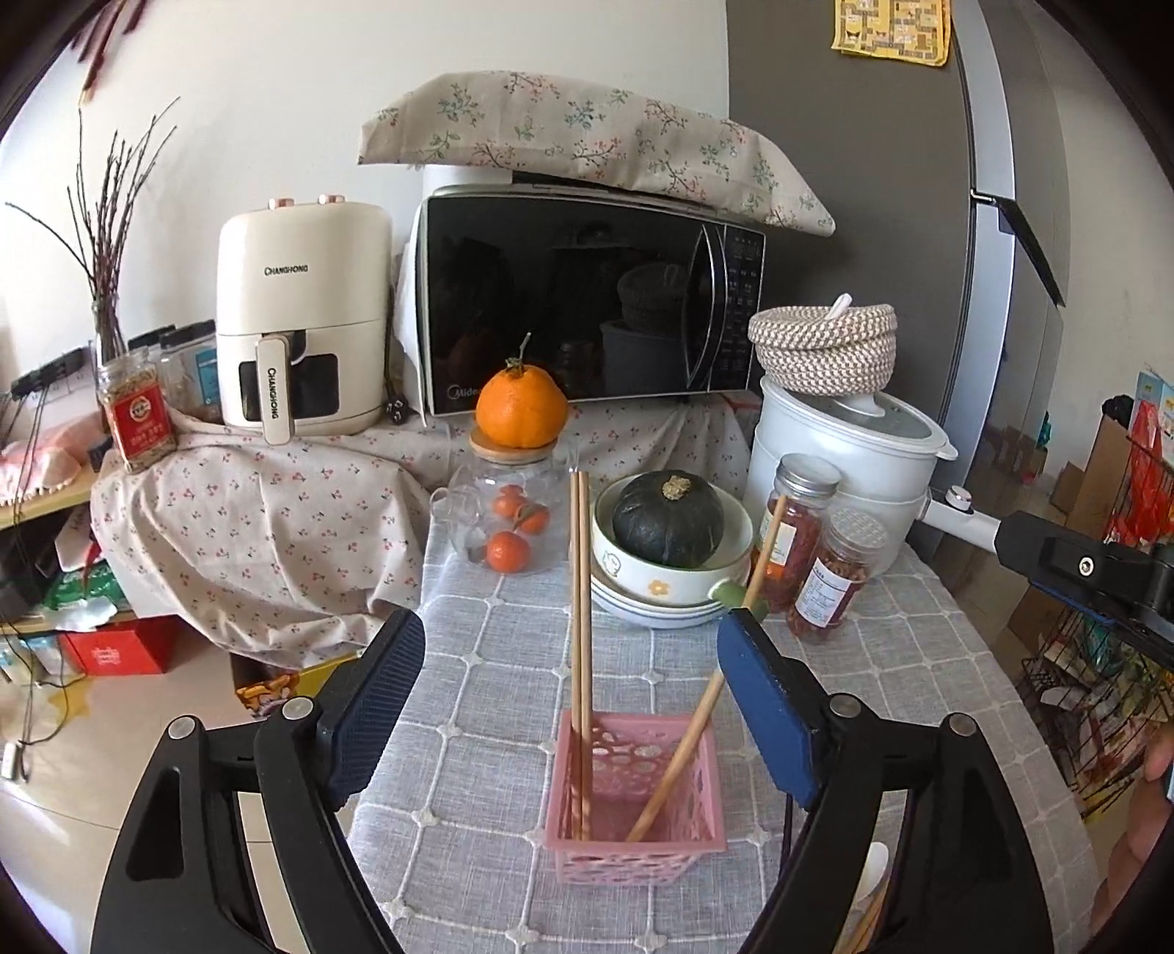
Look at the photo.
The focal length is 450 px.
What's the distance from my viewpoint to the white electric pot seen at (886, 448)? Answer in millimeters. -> It's about 347 mm away.
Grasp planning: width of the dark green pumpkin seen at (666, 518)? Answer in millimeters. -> It's about 98 mm across.
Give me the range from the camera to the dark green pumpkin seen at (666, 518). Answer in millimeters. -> I'd estimate 369 mm.
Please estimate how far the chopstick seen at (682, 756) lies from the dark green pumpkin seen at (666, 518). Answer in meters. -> It comes to 0.208 m.
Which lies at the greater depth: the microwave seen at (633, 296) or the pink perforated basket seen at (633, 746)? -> Probably the microwave.
